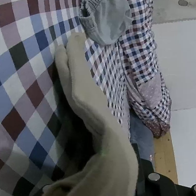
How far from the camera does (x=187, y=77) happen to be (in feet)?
4.387

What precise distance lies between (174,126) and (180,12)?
1.200 m

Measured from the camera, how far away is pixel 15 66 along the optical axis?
12.9 centimetres

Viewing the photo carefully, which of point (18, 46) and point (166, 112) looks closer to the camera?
point (18, 46)

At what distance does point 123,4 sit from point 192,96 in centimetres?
146.1

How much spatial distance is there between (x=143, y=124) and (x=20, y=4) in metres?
1.261

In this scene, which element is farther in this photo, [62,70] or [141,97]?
[141,97]

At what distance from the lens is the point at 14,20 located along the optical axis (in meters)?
0.121

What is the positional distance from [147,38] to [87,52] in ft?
1.944

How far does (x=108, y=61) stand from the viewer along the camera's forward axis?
579 mm

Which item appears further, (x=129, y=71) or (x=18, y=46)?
(x=129, y=71)

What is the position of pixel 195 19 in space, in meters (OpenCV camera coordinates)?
(0.832, -0.737, 0.976)

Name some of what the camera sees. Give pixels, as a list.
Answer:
- beige garment (96,173)

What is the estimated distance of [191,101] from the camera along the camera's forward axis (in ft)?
4.972

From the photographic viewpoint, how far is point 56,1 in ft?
0.693

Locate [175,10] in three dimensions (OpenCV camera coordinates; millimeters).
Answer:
(620, -781, 984)

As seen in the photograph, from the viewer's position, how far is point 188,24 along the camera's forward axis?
101.6cm

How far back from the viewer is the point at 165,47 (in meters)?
1.207
